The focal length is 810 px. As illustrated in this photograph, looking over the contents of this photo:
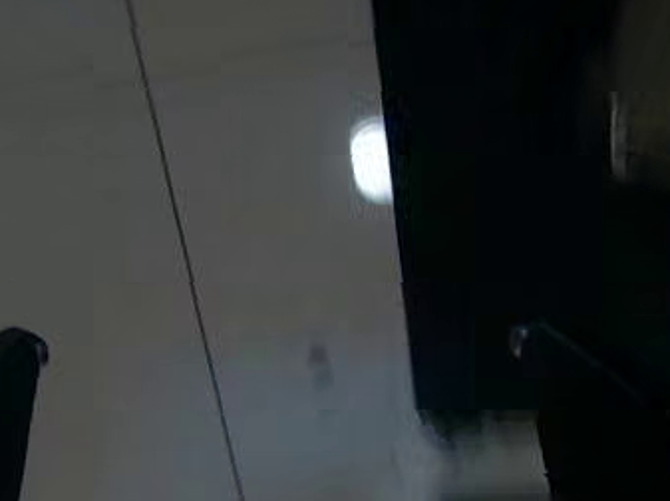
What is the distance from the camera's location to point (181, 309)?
692mm

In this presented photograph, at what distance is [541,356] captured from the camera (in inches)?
4.23

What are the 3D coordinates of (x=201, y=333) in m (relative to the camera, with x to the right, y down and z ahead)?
(-0.116, 0.072, 0.696)

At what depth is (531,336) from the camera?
10.9 centimetres

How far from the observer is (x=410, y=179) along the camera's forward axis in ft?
1.887

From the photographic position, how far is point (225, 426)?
28.71 inches

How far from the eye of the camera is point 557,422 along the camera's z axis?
104 mm

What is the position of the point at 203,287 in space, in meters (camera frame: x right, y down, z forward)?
(-0.111, 0.031, 0.678)

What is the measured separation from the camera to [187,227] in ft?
2.166

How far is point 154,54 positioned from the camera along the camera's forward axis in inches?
24.13

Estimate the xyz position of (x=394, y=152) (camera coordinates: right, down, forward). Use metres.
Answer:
(0.041, -0.069, 0.573)

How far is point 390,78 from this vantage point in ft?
1.820
